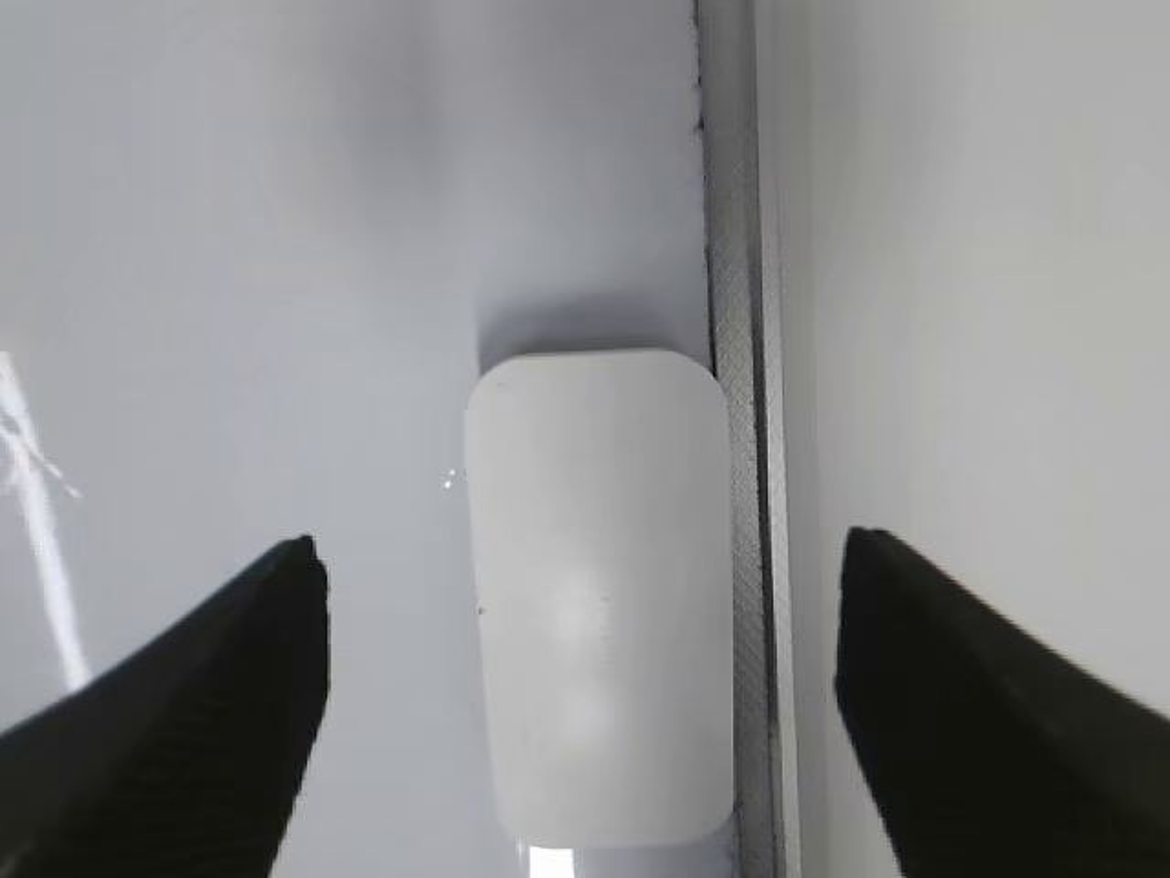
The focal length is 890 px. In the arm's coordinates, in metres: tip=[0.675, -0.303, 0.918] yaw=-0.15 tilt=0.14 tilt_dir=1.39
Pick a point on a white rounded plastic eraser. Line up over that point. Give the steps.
White rounded plastic eraser: pixel (598, 458)
Spot straight below the gripper: (571, 401)
Error right in the picture ~ 0.007 m
Error up in the picture ~ -0.014 m
Picture right, in the arm's axes = (cos(yaw), sin(yaw)) = (cos(-0.15), sin(-0.15)) = (0.989, -0.149)
Picture up, in the arm's axes = (-sin(yaw), cos(yaw)) = (0.149, 0.989)
Move = error right * picture right + error up * picture up = 0.007 * (0.989, -0.149) + (-0.014) * (0.149, 0.989) = (0.005, -0.015) m
Target = tip + move = (0.675, -0.303) + (0.005, -0.015) = (0.680, -0.318) m
Distance to move = sqrt(0.005**2 + (-0.015)**2) = 0.016 m
Lined up before moving (within 0.02 m)? 0.016 < 0.02, so yes
